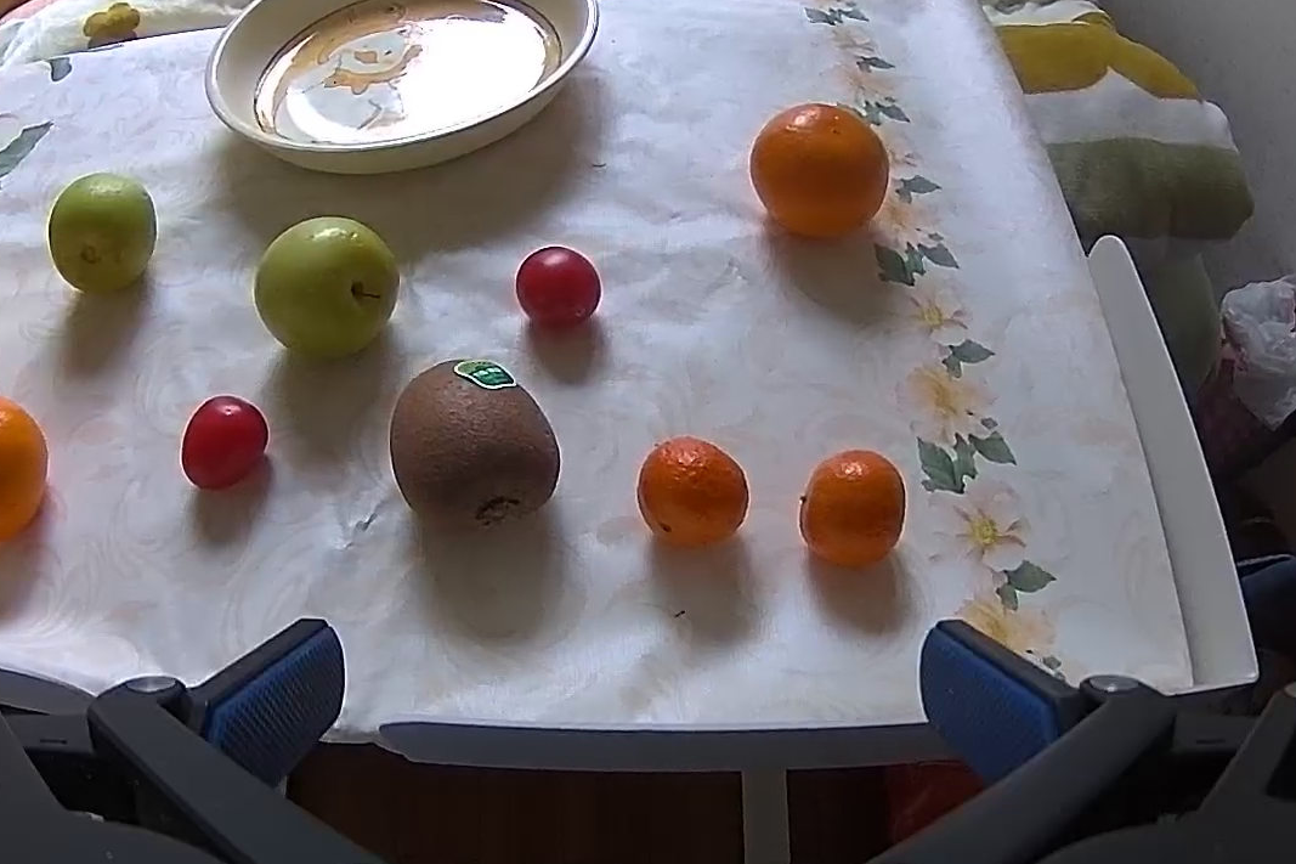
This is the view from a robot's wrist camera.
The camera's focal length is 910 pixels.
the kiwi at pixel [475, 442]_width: 0.051 meters
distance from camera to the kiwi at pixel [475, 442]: 0.268 meters
